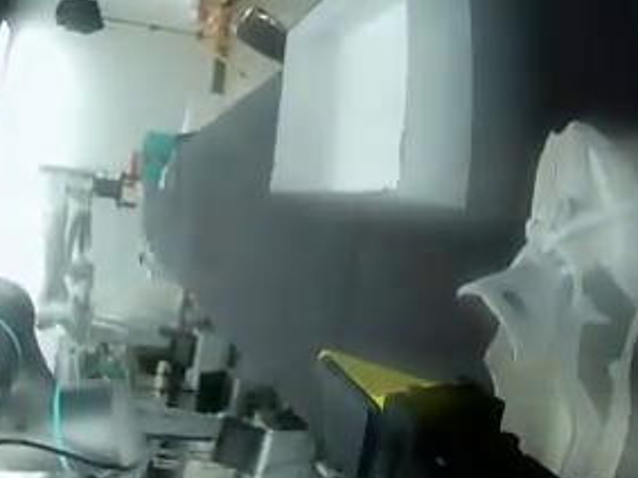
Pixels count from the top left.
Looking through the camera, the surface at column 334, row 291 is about 0.76 meters away.
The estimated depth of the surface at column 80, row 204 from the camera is 1.61 meters.
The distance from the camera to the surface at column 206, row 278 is 1.58 meters.
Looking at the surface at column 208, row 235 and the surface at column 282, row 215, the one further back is the surface at column 208, row 235.
